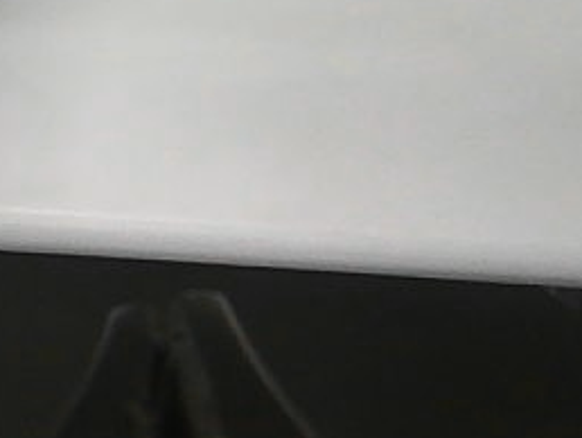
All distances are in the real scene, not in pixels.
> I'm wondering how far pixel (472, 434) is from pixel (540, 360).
9.4 centimeters
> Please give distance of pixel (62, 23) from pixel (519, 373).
73.2 centimeters
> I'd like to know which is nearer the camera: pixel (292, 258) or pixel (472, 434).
Pixel (292, 258)
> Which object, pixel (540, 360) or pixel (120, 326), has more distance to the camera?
Pixel (540, 360)
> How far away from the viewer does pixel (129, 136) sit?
41.5 centimeters
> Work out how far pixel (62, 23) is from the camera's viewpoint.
43.4 centimeters
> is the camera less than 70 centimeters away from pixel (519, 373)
No
